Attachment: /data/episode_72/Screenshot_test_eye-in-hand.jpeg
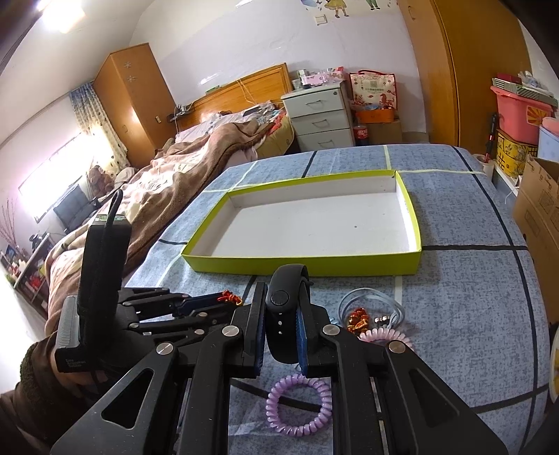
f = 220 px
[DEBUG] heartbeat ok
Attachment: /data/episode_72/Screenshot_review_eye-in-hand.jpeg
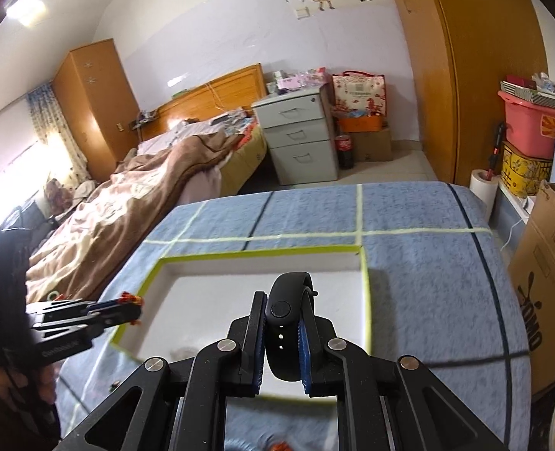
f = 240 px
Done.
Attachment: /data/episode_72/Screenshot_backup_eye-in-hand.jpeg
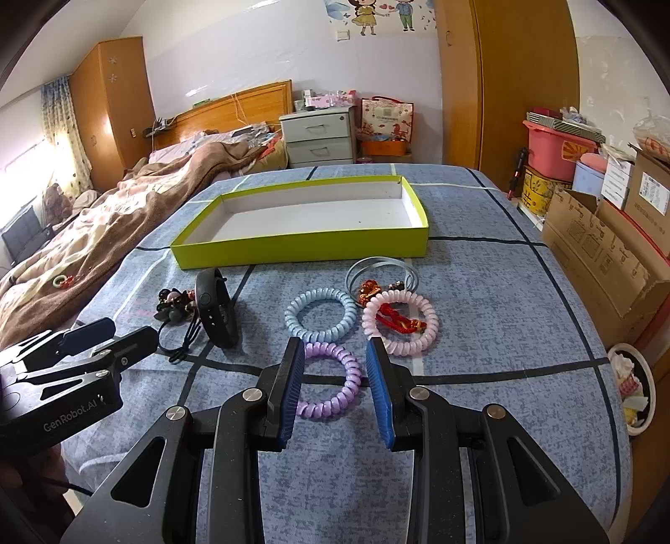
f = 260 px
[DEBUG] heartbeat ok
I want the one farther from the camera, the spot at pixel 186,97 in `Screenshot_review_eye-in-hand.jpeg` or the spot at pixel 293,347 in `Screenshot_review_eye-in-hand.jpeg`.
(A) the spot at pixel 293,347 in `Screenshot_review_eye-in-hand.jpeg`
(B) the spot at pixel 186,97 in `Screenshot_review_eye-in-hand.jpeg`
(B) the spot at pixel 186,97 in `Screenshot_review_eye-in-hand.jpeg`
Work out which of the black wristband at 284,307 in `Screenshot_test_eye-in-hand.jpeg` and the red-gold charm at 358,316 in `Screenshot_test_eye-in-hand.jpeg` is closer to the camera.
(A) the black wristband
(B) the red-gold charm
(A) the black wristband
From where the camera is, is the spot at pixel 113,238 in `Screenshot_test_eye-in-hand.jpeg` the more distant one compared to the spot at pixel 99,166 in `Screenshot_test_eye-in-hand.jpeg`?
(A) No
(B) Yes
(A) No
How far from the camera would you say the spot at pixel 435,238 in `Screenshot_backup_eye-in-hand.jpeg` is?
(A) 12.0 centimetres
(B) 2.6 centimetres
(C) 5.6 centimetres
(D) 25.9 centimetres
(D) 25.9 centimetres
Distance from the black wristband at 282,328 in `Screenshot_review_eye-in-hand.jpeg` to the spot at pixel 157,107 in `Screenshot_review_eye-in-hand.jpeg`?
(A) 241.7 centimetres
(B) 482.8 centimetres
(A) 241.7 centimetres
